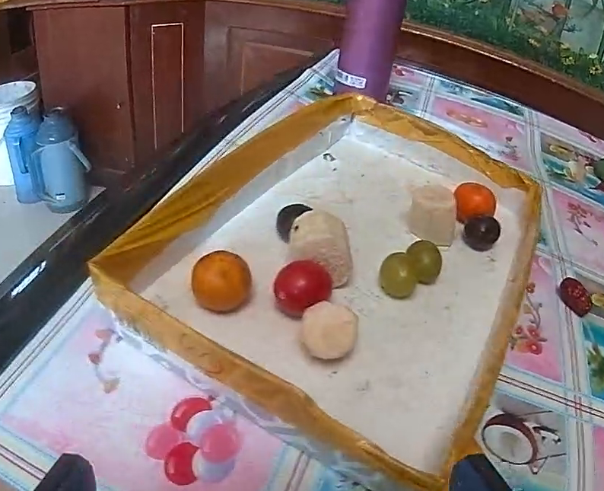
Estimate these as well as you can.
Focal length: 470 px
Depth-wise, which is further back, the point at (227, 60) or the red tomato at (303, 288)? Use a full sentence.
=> Between the red tomato at (303, 288) and the point at (227, 60), the one that lies farther from the camera is the point at (227, 60).
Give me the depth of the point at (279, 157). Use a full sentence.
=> The distance between the lens and the point at (279, 157) is 338 mm.
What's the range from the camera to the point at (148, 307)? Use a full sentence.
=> From the lens, the point at (148, 307) is about 186 mm away.
